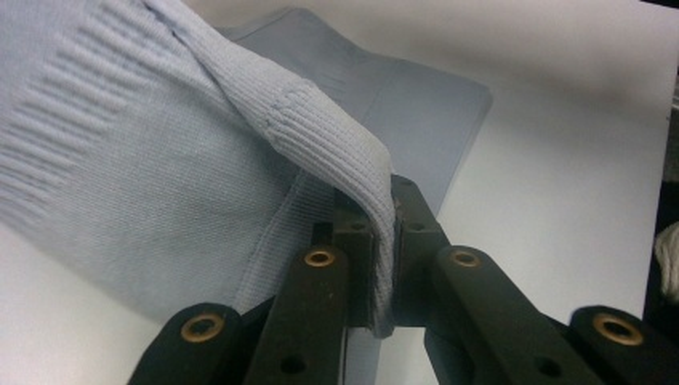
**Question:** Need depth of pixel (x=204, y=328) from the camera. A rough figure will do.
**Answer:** Its depth is about 0.06 meters.

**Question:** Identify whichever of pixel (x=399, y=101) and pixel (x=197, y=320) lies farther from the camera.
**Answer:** That would be pixel (x=399, y=101).

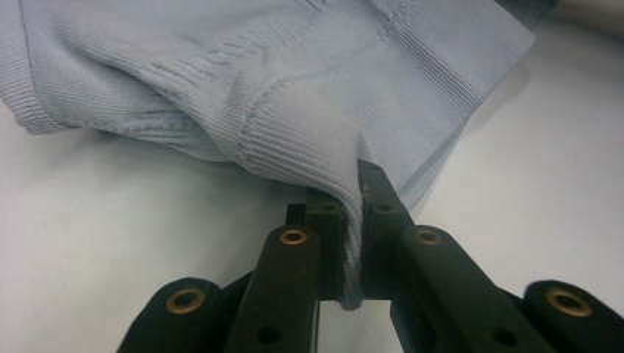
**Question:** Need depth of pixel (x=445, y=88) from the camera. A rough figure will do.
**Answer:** Its depth is about 0.16 meters.

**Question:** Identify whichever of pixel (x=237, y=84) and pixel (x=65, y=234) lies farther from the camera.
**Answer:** That would be pixel (x=65, y=234).

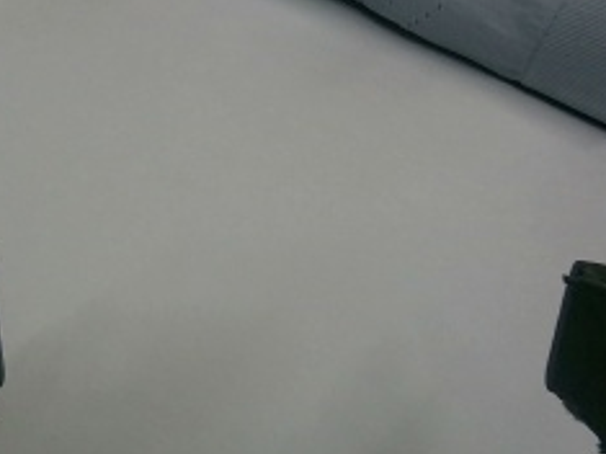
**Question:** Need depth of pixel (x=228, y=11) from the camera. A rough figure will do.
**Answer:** Its depth is about 0.30 meters.

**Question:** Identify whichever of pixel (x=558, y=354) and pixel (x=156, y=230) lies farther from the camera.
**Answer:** That would be pixel (x=156, y=230).

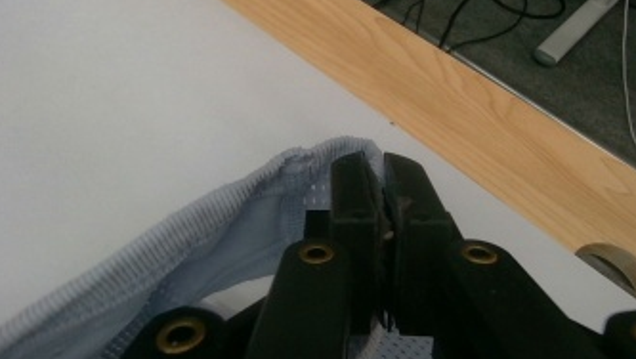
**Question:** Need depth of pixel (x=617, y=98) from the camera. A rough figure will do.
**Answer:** Its depth is about 1.13 meters.

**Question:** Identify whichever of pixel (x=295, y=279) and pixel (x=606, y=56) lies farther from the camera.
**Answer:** That would be pixel (x=606, y=56).

